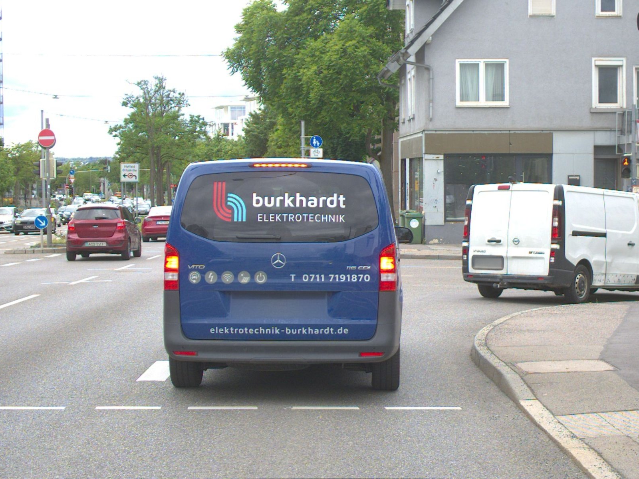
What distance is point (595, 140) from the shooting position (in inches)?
1710

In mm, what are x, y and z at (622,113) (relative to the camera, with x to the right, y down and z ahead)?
(9662, -3997, 43538)

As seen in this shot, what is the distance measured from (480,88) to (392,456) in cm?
3614

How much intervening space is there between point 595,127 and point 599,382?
3344 cm

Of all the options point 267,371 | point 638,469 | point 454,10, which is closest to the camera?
point 638,469

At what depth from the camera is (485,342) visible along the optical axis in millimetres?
14992

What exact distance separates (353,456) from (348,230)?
216 cm

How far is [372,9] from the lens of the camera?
195 ft

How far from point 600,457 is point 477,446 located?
0.89 m

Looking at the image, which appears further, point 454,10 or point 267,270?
point 454,10

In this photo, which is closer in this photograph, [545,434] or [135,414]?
[545,434]

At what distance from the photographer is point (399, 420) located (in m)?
9.87

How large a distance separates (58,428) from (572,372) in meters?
4.52

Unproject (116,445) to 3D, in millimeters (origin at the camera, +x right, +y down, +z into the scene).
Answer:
(-1286, 1298, 8698)

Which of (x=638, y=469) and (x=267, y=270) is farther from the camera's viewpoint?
(x=267, y=270)

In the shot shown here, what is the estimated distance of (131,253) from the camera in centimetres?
3622

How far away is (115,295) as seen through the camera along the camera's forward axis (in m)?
22.1

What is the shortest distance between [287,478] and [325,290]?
2.38 metres

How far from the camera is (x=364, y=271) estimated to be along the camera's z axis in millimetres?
9942

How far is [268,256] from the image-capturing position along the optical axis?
392 inches

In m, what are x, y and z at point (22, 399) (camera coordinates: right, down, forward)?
(-2.32, 1.24, 10.71)

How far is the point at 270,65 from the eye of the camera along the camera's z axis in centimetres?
6229

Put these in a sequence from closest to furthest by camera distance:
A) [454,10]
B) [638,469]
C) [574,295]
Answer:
[638,469]
[574,295]
[454,10]
